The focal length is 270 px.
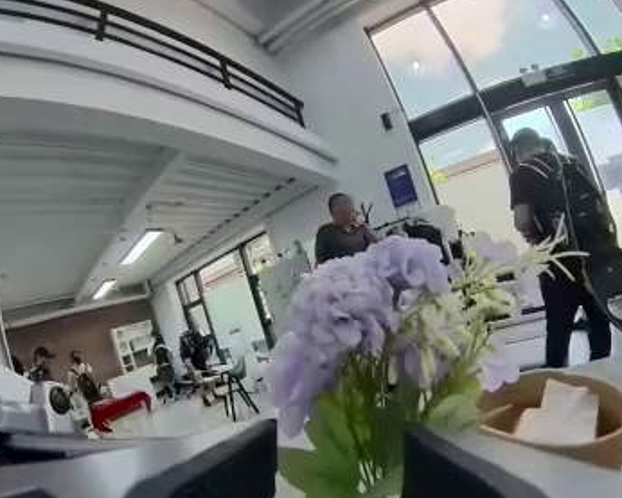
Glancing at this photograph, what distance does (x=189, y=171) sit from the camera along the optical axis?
2873 mm

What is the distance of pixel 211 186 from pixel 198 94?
1480 mm

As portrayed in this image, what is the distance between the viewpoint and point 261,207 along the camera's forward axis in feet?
13.810

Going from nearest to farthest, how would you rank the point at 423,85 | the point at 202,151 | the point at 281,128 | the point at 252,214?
the point at 202,151
the point at 281,128
the point at 423,85
the point at 252,214

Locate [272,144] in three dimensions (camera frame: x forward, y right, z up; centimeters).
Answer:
(264.7, -38.5, 102.9)

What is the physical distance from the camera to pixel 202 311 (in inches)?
200.43

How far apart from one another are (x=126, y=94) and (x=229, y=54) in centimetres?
217.1

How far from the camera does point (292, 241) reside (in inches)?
155.75

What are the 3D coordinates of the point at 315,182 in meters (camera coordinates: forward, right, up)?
(3.485, 0.052, 0.855)

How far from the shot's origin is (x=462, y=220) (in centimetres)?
305.1

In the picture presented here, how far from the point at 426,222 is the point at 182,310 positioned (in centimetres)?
478.5

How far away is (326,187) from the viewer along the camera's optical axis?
366.0cm

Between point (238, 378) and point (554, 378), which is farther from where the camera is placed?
point (238, 378)

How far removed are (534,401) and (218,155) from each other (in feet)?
8.462

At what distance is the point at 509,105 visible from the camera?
8.623ft

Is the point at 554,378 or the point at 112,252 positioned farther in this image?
the point at 112,252

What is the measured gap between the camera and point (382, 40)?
3.568 m

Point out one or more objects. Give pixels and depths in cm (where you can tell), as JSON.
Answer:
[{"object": "wooden bowl", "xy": [556, 416], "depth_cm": 21.8}, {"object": "purple flowers", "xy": [376, 308]}]
